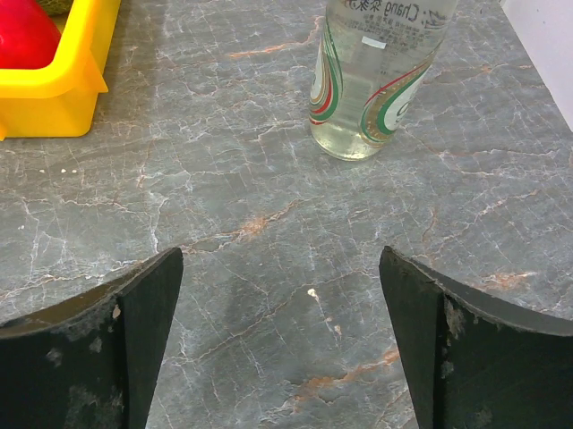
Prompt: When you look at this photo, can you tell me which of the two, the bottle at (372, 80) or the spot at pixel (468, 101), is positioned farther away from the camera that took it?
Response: The spot at pixel (468, 101) is further away.

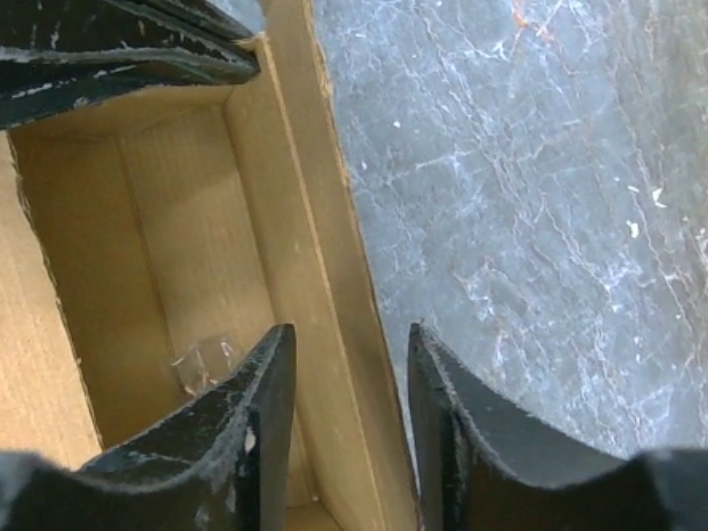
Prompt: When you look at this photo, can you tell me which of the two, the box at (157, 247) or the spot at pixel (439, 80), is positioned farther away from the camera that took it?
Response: The spot at pixel (439, 80) is further away.

